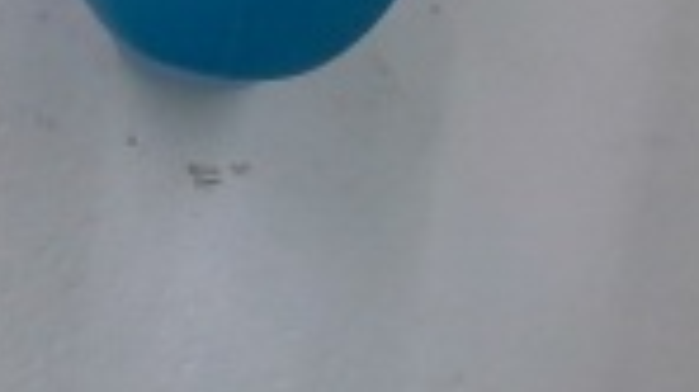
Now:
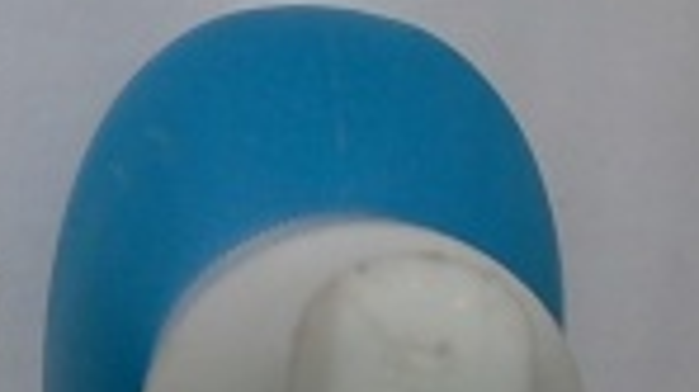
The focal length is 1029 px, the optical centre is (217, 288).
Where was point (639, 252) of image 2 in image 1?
out of view
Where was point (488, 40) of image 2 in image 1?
out of view
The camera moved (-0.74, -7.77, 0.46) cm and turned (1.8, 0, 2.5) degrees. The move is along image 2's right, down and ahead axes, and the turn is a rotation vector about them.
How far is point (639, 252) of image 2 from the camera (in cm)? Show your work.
In image 1: out of view, so can't triangulate
Depth ≈ 26.7 cm
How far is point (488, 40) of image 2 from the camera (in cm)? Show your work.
In image 1: out of view, so can't triangulate
Depth ≈ 25.7 cm
